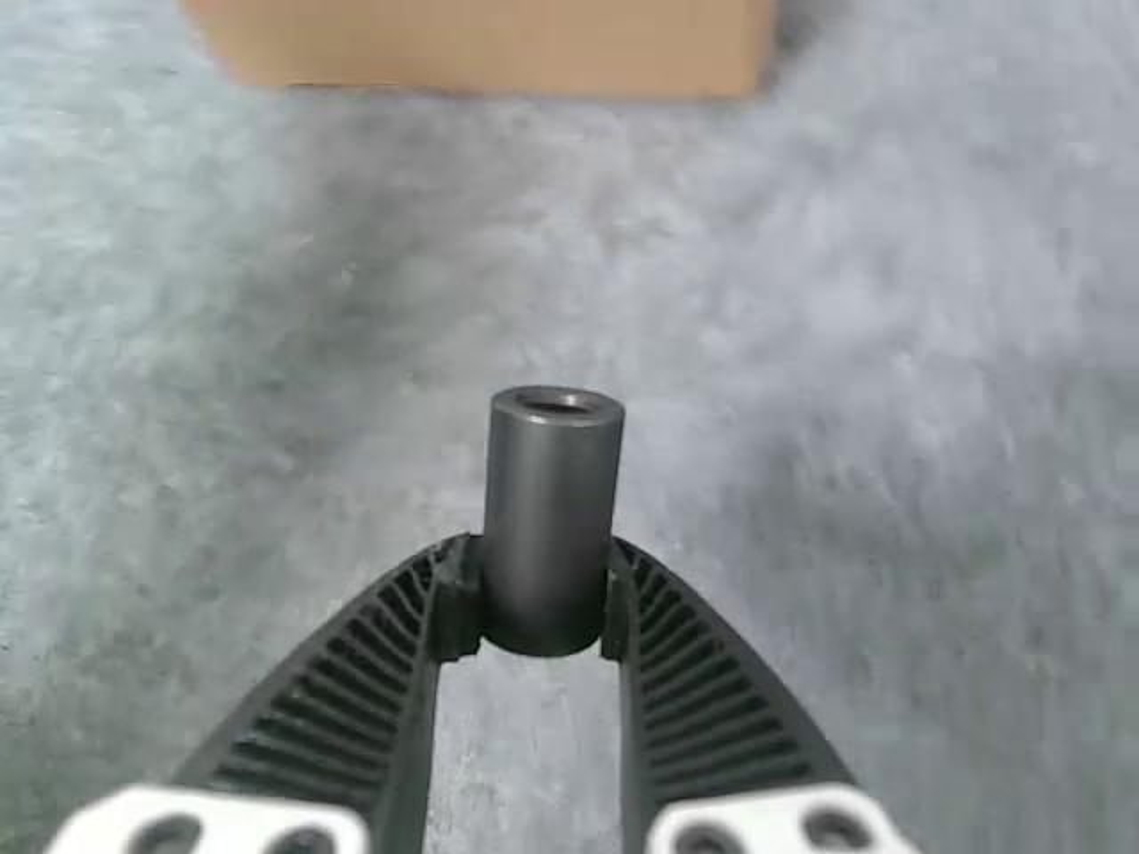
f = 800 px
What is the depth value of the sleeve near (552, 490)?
Approx. 11.6 cm

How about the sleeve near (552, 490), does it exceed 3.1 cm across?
No

